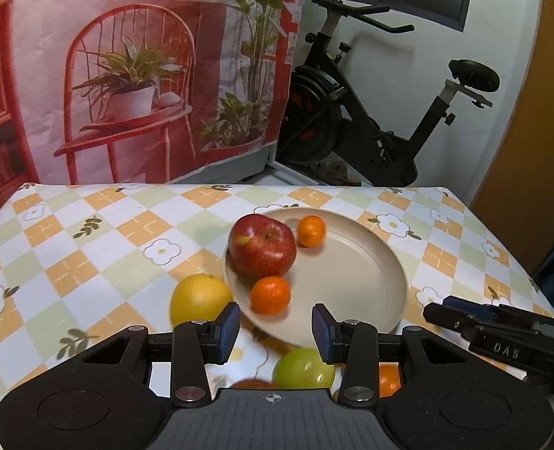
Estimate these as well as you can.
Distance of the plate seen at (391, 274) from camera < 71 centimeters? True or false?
true
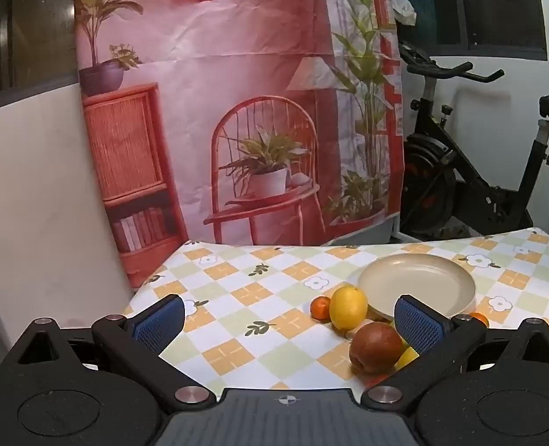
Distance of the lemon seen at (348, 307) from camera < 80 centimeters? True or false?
true
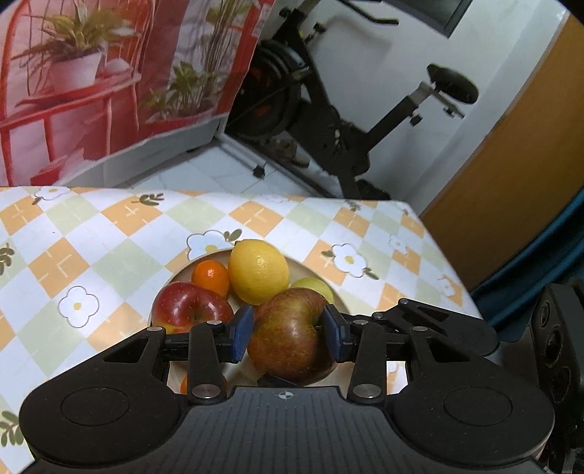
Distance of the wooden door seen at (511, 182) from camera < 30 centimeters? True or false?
false
